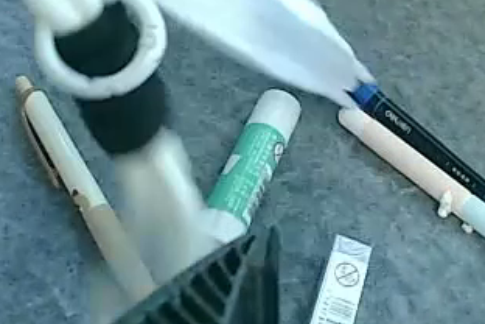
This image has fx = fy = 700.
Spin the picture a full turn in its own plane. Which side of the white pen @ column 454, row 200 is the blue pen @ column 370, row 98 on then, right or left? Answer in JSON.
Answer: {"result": "left"}
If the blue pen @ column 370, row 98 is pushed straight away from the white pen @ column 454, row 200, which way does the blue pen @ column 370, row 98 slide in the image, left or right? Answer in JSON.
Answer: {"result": "left"}
